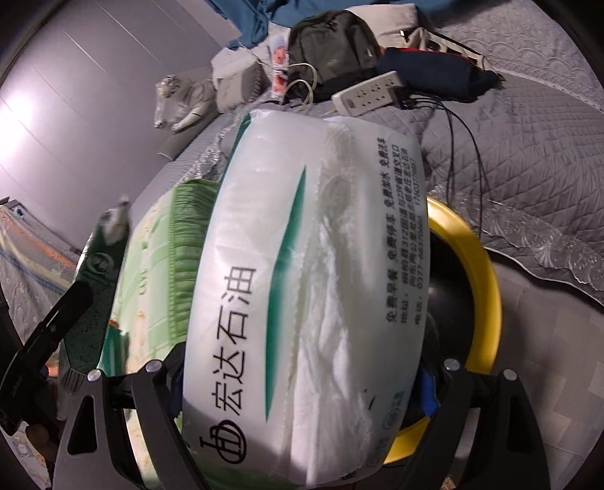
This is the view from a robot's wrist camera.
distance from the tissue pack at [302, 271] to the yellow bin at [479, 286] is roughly 156 mm
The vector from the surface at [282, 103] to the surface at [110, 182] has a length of 1657 mm.
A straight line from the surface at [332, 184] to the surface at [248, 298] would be 46 mm long.
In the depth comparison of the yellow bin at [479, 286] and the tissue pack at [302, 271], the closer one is the tissue pack.
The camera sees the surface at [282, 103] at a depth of 826 mm.
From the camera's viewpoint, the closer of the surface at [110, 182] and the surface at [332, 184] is the surface at [332, 184].
